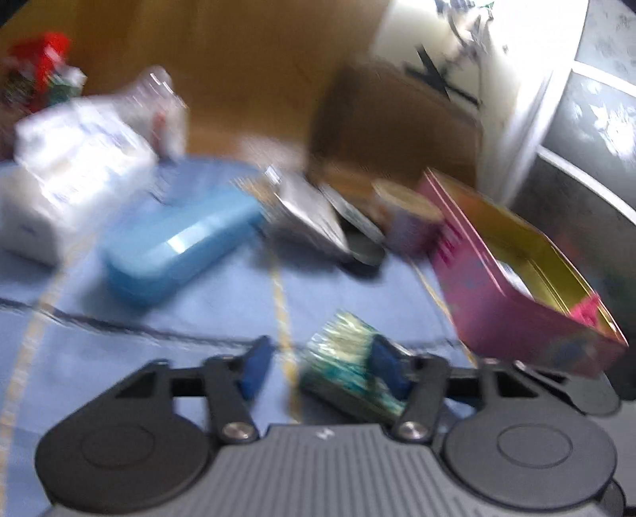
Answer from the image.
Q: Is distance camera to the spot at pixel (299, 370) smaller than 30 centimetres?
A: yes
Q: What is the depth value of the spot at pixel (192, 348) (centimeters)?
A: 14.6 centimetres
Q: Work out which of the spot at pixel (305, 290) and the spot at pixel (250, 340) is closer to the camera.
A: the spot at pixel (250, 340)
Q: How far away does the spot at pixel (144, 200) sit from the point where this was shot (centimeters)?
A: 23.9 centimetres
